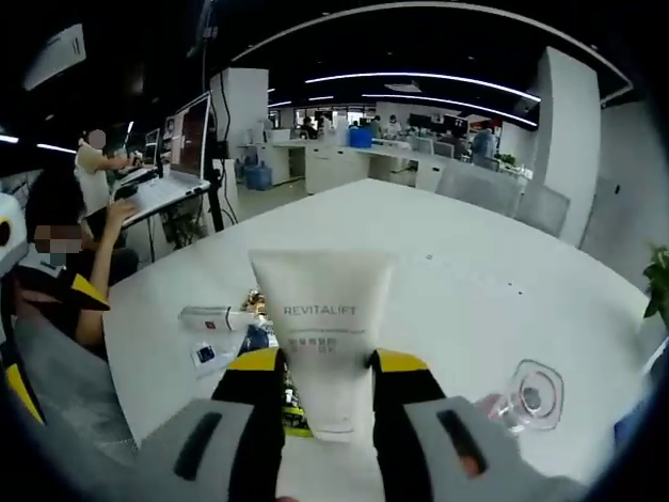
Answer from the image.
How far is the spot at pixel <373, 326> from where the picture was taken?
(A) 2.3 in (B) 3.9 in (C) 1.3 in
(B) 3.9 in
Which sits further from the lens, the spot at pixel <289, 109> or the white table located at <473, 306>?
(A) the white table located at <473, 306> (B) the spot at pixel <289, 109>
(B) the spot at pixel <289, 109>
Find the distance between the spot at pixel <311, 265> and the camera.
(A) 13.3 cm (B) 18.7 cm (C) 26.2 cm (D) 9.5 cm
(D) 9.5 cm
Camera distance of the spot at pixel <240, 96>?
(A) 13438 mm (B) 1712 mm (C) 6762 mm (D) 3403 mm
(D) 3403 mm
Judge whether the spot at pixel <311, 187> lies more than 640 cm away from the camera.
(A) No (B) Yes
(A) No
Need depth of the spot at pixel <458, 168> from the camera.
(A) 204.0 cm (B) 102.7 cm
(B) 102.7 cm
